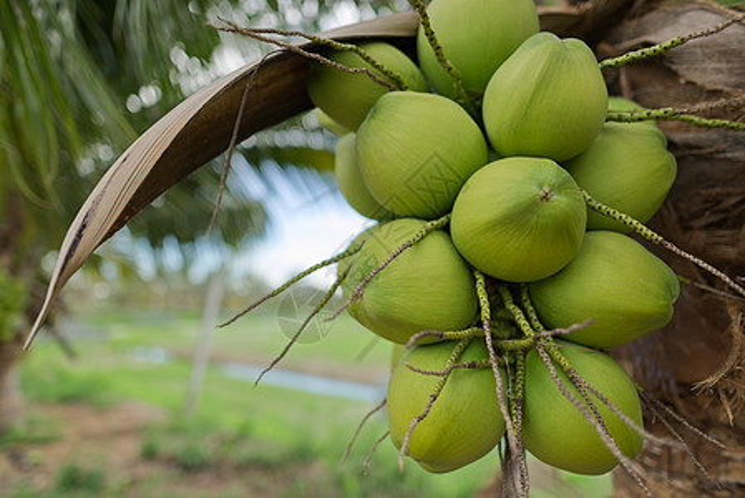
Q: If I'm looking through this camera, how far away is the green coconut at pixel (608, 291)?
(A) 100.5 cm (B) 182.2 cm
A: A
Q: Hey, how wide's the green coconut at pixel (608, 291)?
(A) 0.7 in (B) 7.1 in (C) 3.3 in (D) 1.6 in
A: B
